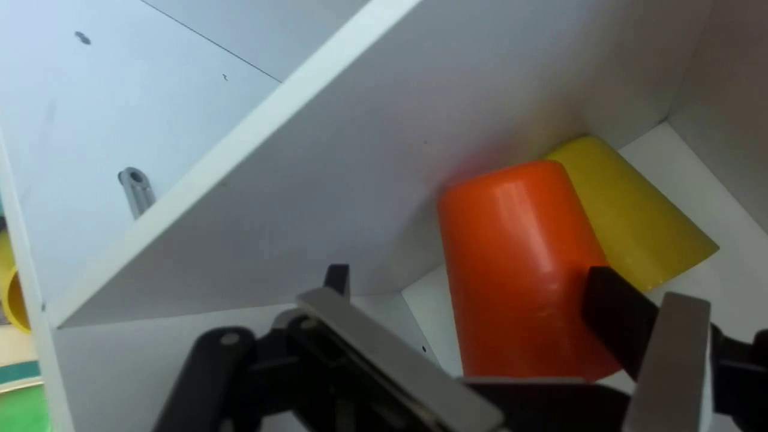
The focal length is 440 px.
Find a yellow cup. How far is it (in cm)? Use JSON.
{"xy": [636, 216], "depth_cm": 20.8}
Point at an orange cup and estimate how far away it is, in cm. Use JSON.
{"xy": [521, 264], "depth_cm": 17.0}
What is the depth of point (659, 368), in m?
0.090
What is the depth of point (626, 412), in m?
0.085
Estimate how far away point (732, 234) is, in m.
0.284
